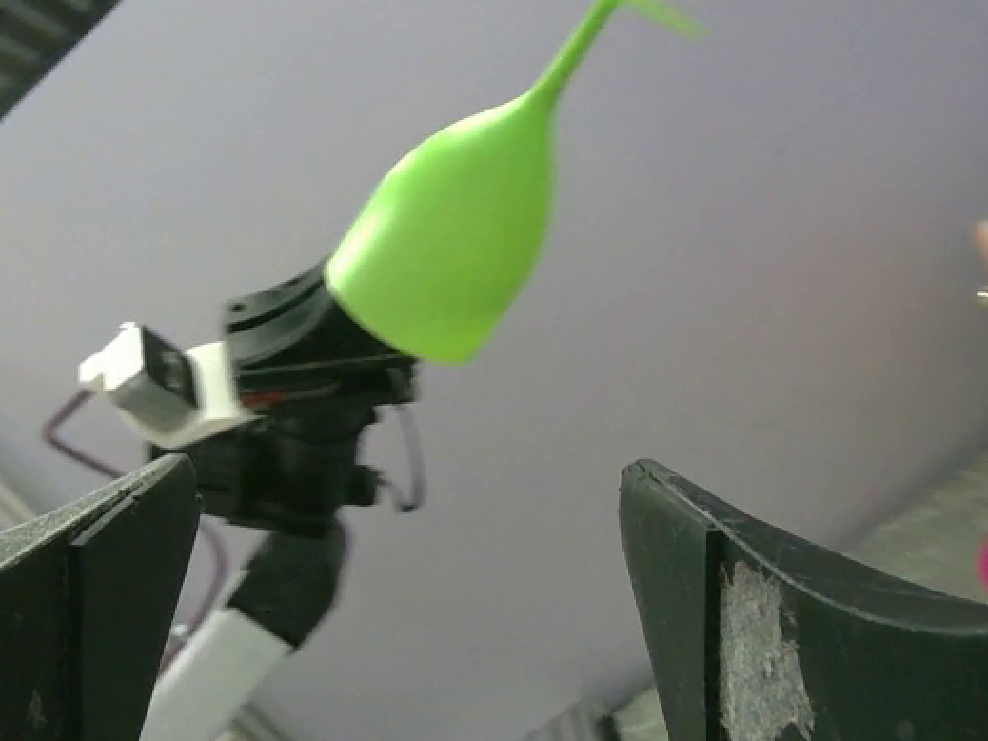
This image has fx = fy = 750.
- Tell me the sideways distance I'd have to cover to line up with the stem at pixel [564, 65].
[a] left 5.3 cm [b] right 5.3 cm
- b
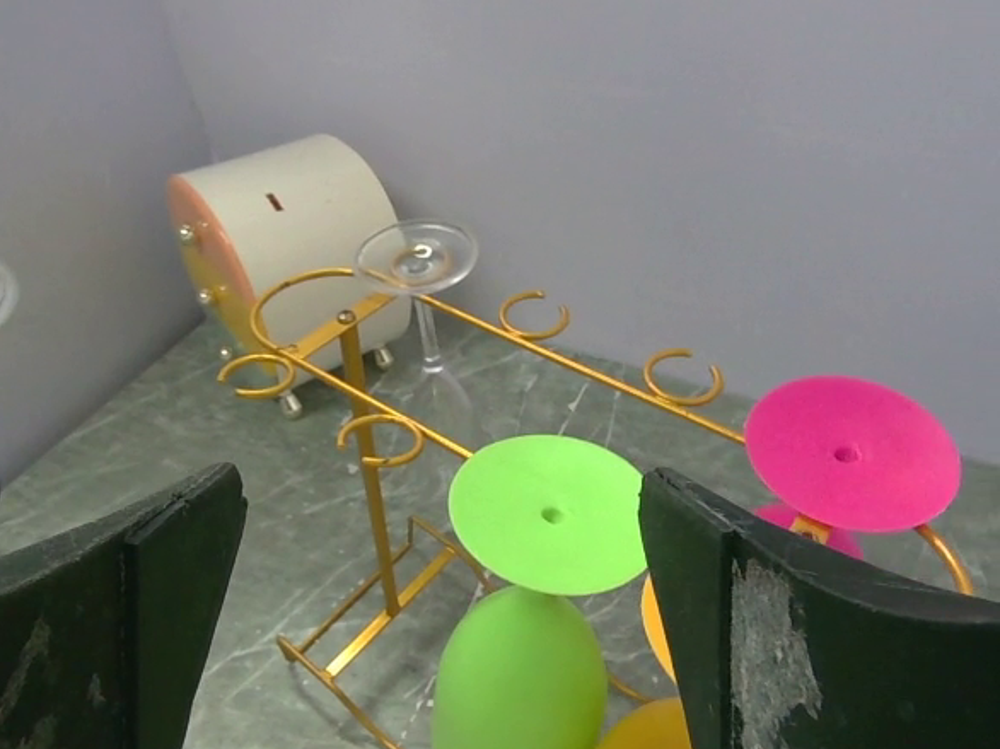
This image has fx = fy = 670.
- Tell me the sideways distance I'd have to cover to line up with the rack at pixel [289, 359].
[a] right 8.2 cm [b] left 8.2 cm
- b
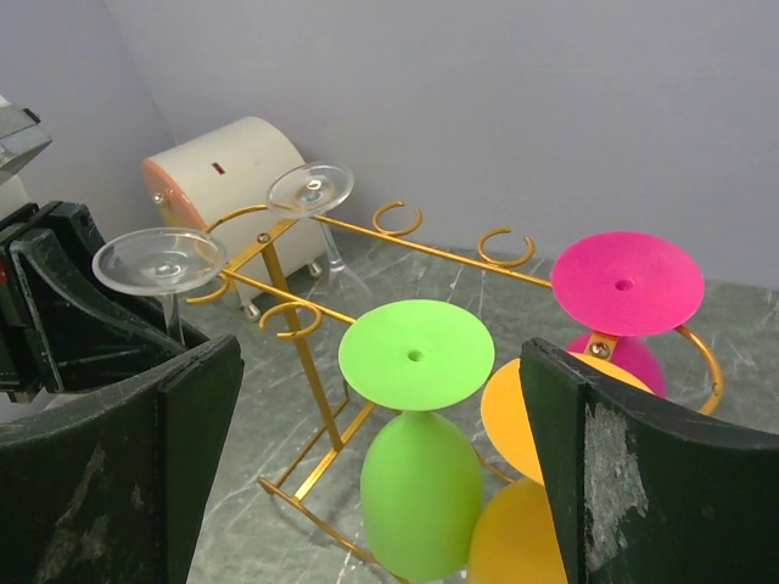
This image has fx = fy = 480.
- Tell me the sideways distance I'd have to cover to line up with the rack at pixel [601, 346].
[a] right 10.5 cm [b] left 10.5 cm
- a
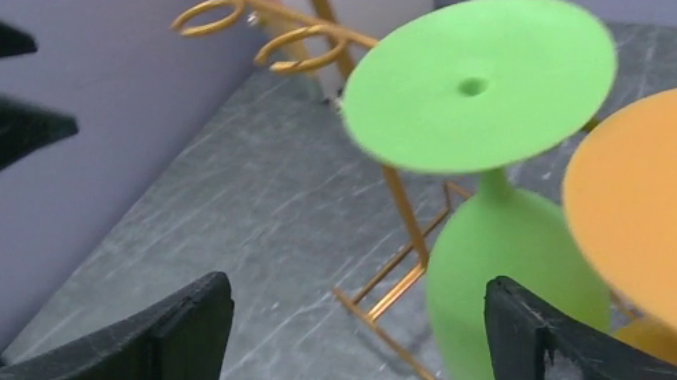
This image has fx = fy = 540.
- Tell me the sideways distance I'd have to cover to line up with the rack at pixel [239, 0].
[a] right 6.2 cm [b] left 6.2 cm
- b
